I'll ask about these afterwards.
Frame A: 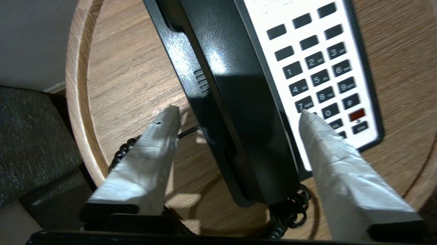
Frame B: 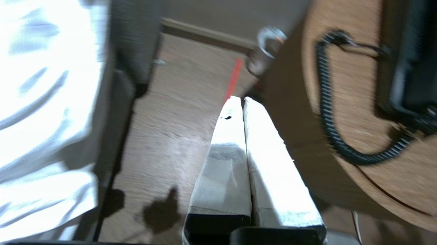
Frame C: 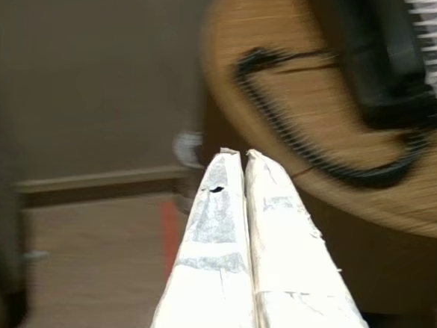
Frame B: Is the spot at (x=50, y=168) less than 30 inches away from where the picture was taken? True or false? True
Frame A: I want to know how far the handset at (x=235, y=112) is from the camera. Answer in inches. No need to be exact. Close to 6 inches.
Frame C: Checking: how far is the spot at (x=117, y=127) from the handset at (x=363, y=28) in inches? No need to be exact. It comes to 22 inches.
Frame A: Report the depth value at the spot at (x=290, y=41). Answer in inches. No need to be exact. Approximately 7 inches.
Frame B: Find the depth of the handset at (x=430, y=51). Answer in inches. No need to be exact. It's 12 inches away.
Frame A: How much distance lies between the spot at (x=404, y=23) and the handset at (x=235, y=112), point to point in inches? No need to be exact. Straight line: 9 inches.
